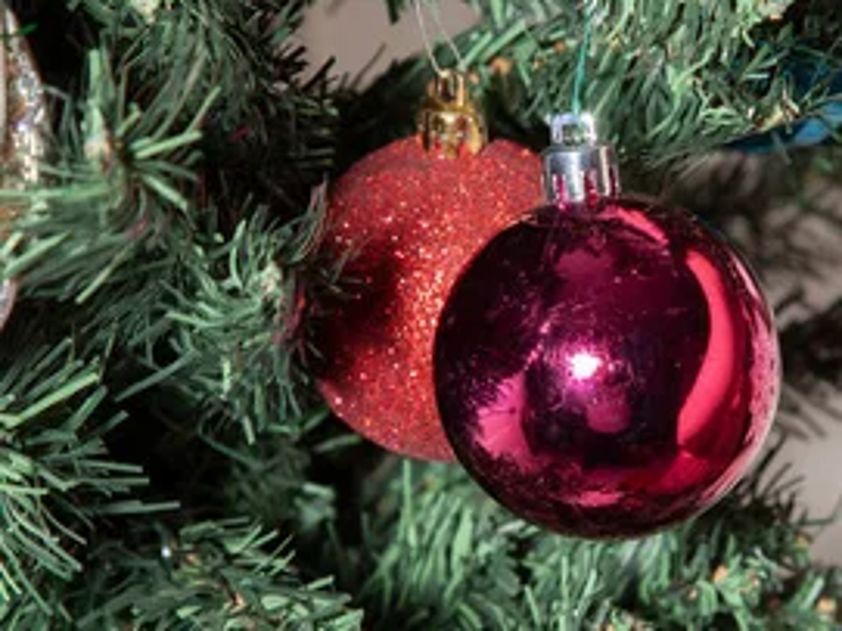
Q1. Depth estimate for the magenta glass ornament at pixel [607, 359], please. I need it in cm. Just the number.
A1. 48.0

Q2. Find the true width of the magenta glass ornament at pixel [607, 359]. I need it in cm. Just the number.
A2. 5.8

